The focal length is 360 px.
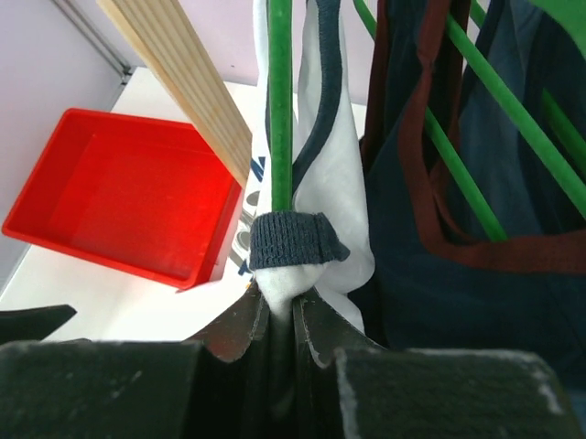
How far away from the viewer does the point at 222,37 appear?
0.681 m

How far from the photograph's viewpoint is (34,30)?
0.706 metres

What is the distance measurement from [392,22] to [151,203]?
1.994ft

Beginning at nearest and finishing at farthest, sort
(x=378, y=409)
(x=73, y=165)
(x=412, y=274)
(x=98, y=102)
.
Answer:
(x=378, y=409)
(x=412, y=274)
(x=73, y=165)
(x=98, y=102)

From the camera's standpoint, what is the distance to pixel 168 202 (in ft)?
2.319

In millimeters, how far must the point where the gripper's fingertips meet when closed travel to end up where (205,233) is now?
540

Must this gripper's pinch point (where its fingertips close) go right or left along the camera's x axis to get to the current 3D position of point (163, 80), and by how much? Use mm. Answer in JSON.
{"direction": "left", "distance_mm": 94}

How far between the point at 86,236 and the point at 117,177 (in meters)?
0.136

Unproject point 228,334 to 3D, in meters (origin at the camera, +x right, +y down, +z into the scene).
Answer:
(-0.014, 0.025, 0.079)

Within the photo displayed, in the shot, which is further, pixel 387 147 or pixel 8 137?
pixel 8 137

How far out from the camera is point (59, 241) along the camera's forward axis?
72.9 cm

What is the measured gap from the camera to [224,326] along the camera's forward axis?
3.29 inches

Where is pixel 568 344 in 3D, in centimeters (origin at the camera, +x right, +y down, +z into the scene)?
(11.0, 4.9, 14.2)

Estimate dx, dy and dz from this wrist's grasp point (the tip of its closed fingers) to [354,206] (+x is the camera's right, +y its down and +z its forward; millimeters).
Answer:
(29, -27, -3)

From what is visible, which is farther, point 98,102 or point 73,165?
point 98,102

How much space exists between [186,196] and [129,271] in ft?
0.603

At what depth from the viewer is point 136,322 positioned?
2.089 feet

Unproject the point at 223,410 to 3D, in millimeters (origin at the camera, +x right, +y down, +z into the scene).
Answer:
(-7, 19, 36)

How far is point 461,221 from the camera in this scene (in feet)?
0.796

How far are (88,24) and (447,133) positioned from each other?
86.7cm

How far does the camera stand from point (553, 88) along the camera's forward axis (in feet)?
0.604

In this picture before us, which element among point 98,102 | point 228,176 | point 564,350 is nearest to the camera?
point 564,350

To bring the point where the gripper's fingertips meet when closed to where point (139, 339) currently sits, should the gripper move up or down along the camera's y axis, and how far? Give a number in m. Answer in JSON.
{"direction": "down", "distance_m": 0.185}

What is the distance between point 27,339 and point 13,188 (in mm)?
610

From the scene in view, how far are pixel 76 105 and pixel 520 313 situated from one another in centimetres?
96.1

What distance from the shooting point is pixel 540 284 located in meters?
0.152

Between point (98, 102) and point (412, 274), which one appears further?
point (98, 102)
